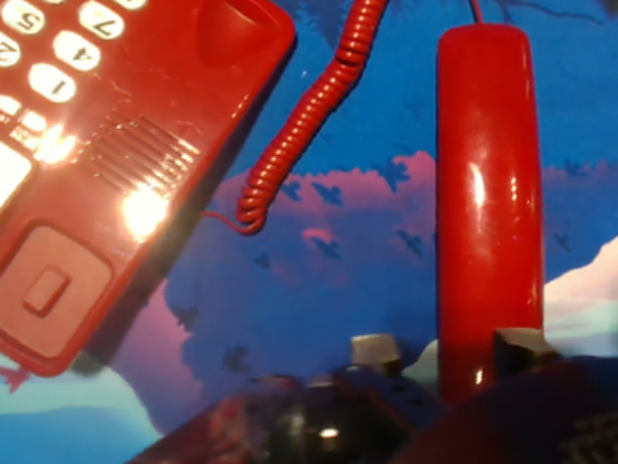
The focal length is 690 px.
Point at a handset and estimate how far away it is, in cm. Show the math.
Pixel: (485, 189)
Edge pixels: (436, 213), (541, 211)
Apparent size = √((541 - 436)² + (213 - 211)²) = 105 px
Real size ≈ 4.8 cm
Distance from the camera = focal length × real size / apparent size = 690 × 4.8 / 105 = 31.5 cm
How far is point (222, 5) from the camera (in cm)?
34.3
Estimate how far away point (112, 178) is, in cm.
32.0
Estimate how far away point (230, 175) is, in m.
0.360
